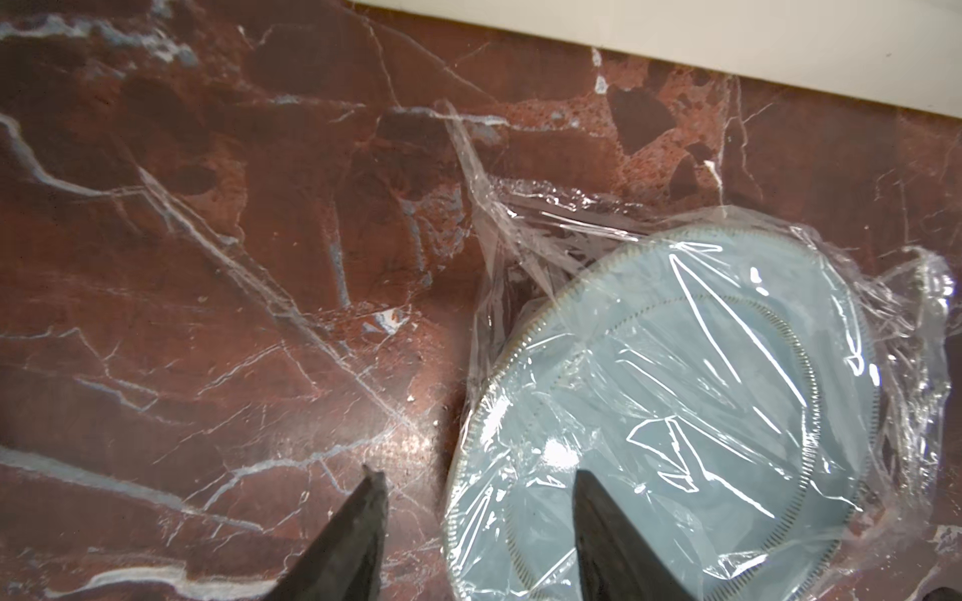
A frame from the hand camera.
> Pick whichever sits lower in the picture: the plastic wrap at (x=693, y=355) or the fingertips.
the fingertips
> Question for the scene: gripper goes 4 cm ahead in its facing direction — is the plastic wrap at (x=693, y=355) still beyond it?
yep
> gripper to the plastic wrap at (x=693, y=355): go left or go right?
right
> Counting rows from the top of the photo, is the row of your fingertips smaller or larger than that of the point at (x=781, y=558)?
smaller
